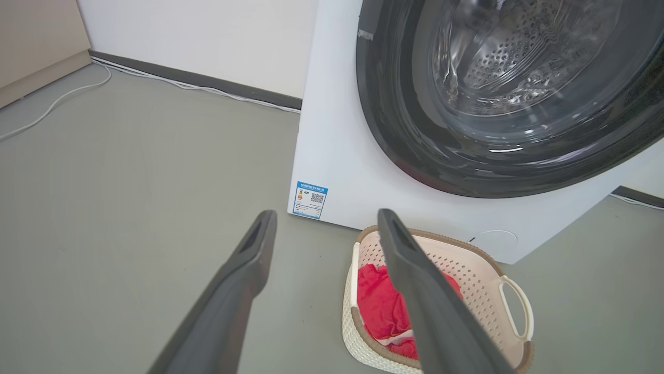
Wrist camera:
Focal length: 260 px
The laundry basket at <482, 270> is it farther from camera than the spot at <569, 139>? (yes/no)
Yes.
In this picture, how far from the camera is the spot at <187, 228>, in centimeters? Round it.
Around 57 cm.
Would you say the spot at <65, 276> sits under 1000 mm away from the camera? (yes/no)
Yes.
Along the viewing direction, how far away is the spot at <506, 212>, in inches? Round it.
Around 20 in.
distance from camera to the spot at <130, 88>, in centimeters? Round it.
Around 93 cm.
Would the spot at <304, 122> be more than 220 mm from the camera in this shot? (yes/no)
Yes.
